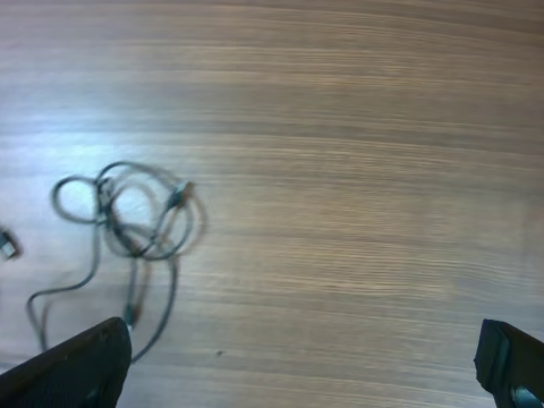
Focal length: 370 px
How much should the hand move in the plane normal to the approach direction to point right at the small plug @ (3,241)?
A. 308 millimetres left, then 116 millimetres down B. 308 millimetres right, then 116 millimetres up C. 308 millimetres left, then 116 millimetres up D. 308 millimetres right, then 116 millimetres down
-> A. 308 millimetres left, then 116 millimetres down
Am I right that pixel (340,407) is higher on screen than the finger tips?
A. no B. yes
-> A. no
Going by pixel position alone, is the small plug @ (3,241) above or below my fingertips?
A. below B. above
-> B. above
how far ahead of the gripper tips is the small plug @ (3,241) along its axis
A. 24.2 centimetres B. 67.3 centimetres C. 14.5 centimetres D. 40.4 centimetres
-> A. 24.2 centimetres
